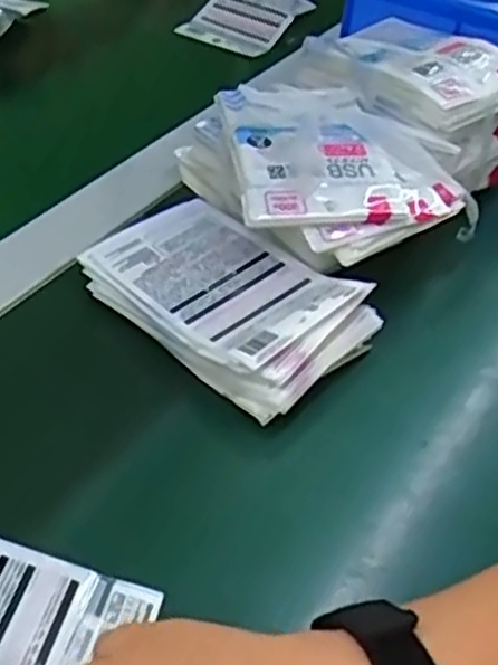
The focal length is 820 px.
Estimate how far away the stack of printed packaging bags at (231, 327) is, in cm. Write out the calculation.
Opposite edges: (136, 222), (336, 367)
Physical size ≈ 15.6 cm
Size in the image = √((336 − 136)² + (367 − 222)²) = 247 px
Distance = focal length × physical size ÷ size in the image = 820 × 15.6 ÷ 247 = 51.8 cm
